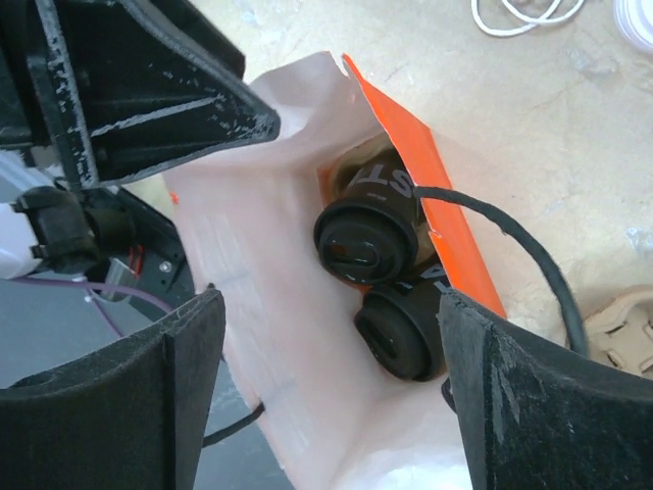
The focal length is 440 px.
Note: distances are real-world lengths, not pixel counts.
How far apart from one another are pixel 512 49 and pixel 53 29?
39.8 cm

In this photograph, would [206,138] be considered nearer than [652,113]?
Yes

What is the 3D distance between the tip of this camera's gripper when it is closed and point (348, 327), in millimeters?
235

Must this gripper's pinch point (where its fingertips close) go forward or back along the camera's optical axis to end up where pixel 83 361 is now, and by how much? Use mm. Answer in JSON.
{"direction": "back", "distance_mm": 62}

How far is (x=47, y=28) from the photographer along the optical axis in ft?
0.40

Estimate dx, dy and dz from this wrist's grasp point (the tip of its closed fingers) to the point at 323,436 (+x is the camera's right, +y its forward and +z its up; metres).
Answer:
(-0.003, 0.131, -0.105)

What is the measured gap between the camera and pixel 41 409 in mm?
57

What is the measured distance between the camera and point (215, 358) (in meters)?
0.14

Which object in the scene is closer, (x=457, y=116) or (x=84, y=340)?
(x=457, y=116)

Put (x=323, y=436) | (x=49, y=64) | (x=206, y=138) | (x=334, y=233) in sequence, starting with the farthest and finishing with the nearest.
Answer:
(x=334, y=233) → (x=323, y=436) → (x=206, y=138) → (x=49, y=64)

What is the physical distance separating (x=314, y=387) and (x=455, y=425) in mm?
94

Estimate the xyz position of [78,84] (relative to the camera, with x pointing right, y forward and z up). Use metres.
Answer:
(-0.079, 0.143, 0.051)

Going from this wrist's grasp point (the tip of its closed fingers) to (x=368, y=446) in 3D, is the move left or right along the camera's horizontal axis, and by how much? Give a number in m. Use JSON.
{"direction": "right", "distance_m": 0.026}

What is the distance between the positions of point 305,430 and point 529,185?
30.5 cm

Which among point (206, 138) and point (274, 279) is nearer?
point (206, 138)

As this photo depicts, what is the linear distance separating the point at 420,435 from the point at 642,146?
321mm

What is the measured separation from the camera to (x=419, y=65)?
1.440ft

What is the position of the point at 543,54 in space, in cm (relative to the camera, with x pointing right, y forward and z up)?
(19.9, 40.0, 17.4)

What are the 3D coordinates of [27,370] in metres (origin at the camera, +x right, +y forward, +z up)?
(-0.458, 0.679, -0.191)

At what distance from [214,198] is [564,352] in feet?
0.74

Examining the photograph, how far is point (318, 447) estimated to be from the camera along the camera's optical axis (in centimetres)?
27.2

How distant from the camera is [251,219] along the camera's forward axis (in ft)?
1.01

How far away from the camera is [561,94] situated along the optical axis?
1.309 ft

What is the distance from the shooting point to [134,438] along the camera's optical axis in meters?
0.08

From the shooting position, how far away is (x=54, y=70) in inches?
5.03

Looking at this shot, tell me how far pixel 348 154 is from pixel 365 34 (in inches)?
5.57

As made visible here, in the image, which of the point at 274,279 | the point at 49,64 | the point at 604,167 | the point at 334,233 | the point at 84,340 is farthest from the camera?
the point at 84,340
